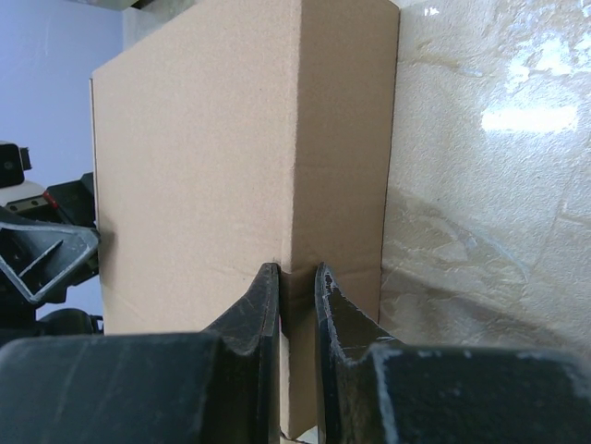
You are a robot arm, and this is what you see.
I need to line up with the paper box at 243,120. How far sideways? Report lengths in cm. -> It comes to 2.3 cm to the left.
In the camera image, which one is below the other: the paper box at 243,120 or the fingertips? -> The fingertips appear below the paper box at 243,120 in the camera image.
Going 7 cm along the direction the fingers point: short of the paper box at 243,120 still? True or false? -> False
